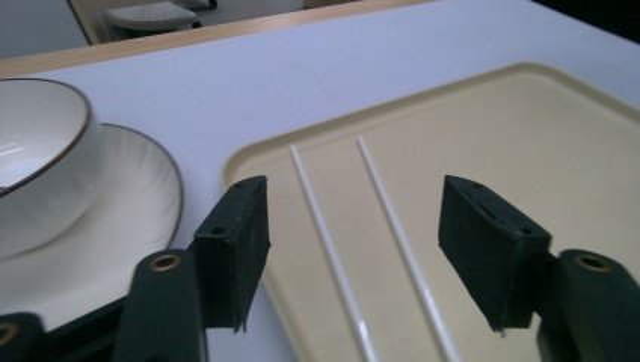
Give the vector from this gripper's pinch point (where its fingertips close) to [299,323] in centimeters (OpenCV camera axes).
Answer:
(-2.1, 7.0, 6.2)

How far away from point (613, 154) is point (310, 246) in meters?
0.28

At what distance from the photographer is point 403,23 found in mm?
455

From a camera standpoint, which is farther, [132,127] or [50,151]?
[132,127]

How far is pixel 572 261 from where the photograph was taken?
0.06m

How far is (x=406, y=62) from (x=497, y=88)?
0.10 metres

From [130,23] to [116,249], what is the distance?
171.3cm

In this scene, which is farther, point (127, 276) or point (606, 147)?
point (606, 147)

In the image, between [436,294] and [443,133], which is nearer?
[436,294]

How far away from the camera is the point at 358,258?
0.20 metres

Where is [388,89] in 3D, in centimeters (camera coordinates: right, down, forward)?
(7.2, -9.3, 33.6)

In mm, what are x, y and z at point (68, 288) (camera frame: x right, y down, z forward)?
(-138, 60, 179)

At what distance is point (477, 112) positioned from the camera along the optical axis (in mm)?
312

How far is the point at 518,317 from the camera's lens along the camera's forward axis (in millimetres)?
73

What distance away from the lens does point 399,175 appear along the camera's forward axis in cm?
25.1

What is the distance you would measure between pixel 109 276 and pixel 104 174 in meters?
0.06

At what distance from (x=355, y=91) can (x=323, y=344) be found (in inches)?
9.54

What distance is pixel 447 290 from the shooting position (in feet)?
0.62

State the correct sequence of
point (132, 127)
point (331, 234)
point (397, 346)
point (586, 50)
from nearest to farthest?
1. point (397, 346)
2. point (331, 234)
3. point (132, 127)
4. point (586, 50)

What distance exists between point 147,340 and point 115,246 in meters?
0.17

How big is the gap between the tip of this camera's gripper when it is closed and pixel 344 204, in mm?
119

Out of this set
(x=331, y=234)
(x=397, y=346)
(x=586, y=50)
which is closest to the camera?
(x=397, y=346)

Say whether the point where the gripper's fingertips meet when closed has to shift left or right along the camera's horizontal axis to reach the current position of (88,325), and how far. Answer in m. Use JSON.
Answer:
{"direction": "left", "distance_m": 0.056}

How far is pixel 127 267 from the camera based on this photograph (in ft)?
0.62

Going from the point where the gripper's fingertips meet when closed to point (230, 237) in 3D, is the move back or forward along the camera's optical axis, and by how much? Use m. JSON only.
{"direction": "back", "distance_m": 0.039}

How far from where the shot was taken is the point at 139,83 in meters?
0.32

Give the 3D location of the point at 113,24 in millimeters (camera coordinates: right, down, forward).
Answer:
(-984, -748, 1557)
